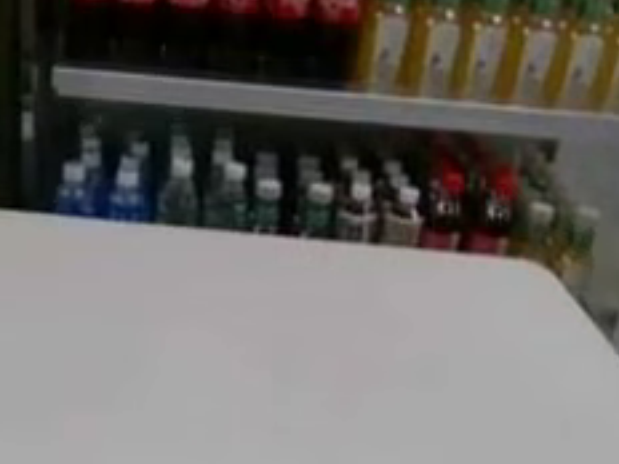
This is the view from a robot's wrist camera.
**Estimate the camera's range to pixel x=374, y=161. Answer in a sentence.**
Its depth is about 1.550 m.

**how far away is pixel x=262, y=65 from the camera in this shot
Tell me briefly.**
Estimated at 1.335 m.

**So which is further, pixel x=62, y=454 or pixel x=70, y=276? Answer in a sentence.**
Pixel x=70, y=276 is the more distant one.

